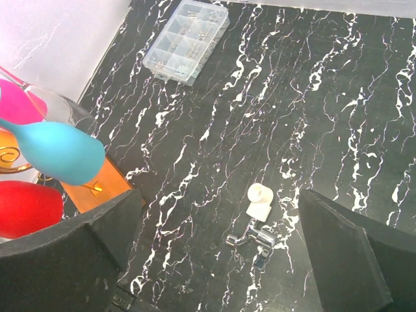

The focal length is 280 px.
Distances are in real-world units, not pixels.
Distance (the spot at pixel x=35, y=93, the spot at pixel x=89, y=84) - 26.6 cm
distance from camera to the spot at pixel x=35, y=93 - 52.0 cm
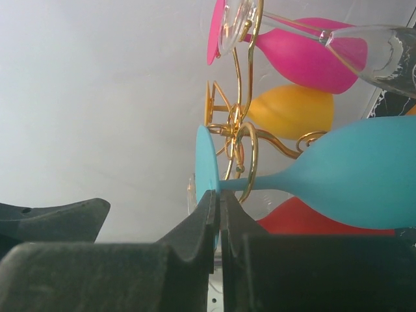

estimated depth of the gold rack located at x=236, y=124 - 27.9 cm
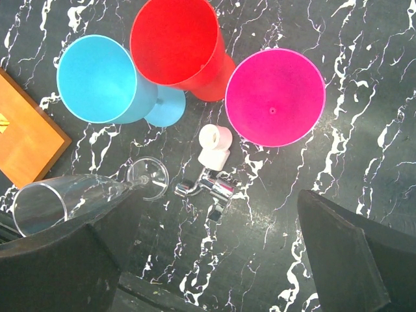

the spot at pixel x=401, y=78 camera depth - 35.6 cm
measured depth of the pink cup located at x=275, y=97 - 32.4 cm
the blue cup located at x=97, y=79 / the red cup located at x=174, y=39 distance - 9.5 cm
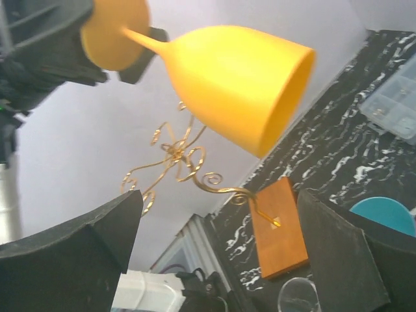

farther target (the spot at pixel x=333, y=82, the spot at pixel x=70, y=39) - the spot at pixel x=333, y=82
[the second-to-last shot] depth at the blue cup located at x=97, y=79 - 31.6 cm
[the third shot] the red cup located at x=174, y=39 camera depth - 30.2 cm
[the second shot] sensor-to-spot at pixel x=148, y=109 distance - 54.5 cm
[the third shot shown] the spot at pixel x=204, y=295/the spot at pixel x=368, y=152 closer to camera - the spot at pixel x=368, y=152
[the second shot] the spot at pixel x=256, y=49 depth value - 50.6 cm
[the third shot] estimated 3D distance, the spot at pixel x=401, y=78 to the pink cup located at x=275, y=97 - 18.3 cm
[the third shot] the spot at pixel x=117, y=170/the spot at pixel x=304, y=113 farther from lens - the spot at pixel x=117, y=170
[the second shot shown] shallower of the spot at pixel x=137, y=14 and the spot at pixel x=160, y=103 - the spot at pixel x=137, y=14
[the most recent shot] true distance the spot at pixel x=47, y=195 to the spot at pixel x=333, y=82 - 79.9 cm
